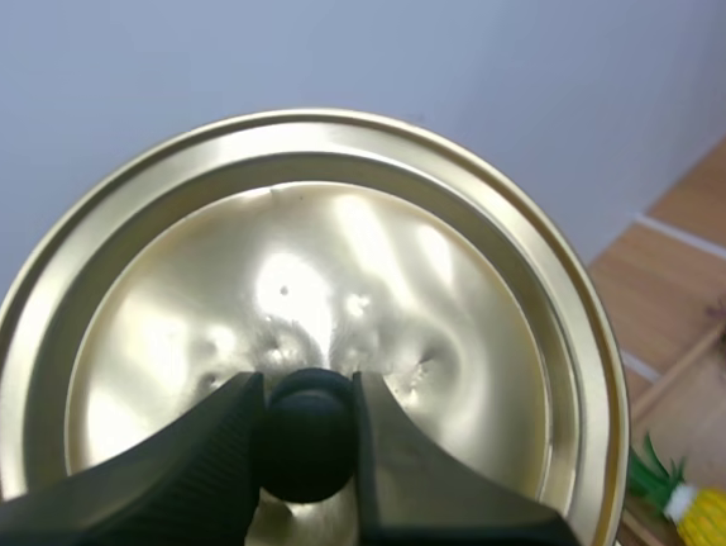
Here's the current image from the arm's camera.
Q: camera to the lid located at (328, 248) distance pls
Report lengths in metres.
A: 0.155 metres
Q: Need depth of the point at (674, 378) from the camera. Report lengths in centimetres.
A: 45.1 centimetres
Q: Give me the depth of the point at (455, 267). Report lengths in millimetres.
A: 157 millimetres
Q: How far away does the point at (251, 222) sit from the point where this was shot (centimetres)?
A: 15.5 centimetres
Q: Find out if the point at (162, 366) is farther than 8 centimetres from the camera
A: yes
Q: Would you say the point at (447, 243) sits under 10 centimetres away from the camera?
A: no
